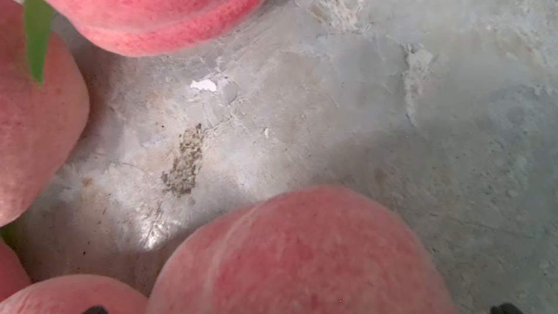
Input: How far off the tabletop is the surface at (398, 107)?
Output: Its height is 0.0 cm.
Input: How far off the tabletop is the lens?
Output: The camera is at 13.7 cm.
